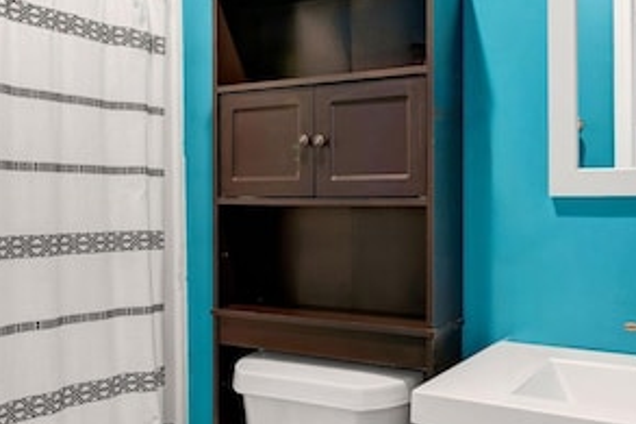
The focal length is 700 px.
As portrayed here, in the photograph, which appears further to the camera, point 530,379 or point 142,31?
point 142,31

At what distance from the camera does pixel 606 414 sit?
121 cm

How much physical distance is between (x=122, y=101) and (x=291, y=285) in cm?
73

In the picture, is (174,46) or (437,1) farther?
(174,46)

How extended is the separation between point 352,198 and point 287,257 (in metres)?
0.44

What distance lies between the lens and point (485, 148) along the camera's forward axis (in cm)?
176

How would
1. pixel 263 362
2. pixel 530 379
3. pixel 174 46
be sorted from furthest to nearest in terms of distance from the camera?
pixel 174 46 → pixel 263 362 → pixel 530 379

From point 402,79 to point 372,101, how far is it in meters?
0.09

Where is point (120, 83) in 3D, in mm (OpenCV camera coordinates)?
(-570, -369, 1989)

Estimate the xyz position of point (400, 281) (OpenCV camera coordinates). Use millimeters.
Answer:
(219, 185, 1865)

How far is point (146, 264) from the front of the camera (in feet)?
6.72

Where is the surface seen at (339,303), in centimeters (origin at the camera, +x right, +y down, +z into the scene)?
(6, 25, 195)

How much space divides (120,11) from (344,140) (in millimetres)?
805

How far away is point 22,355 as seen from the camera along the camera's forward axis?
5.60 feet

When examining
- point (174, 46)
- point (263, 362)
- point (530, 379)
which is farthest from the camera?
point (174, 46)

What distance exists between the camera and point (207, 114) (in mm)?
2204

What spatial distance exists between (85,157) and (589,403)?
1398 millimetres

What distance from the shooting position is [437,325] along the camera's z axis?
63.8 inches

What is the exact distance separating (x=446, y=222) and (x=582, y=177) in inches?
12.9

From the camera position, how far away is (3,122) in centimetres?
168

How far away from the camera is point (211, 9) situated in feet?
6.73

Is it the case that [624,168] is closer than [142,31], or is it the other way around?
[624,168]

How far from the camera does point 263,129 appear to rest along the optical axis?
1845 millimetres
